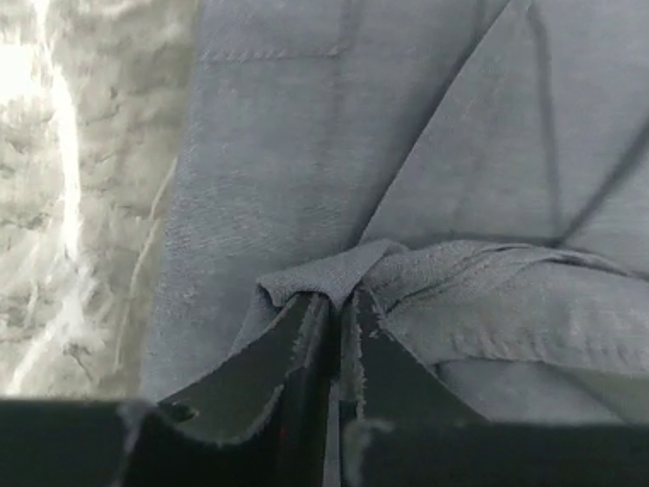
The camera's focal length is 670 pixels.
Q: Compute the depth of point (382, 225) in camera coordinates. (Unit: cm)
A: Approx. 15.7 centimetres
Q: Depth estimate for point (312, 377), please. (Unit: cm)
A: Approx. 9.1 centimetres
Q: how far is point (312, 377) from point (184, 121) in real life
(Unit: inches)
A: Approx. 3.0 inches
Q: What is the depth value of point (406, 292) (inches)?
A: Approx. 6.3 inches
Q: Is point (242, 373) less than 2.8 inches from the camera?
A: No
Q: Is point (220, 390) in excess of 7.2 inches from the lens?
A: No
